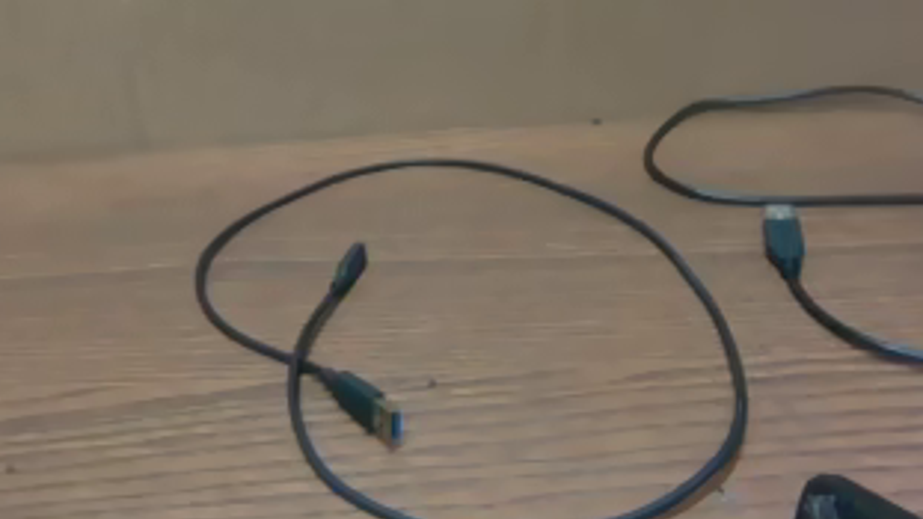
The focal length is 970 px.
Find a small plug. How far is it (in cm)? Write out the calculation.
Pixel: (363, 398)
Endpoints: (333, 371), (402, 441)
Apparent span = sqrt((402 - 333)**2 + (441 - 371)**2) = 98 px
Actual span ~ 4.0 cm
Distance = focal length * actual span / apparent span = 970 * 4.0 / 98 = 39.6 cm
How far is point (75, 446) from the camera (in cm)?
38.7
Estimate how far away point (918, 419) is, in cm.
35.5
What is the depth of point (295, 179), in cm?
59.0
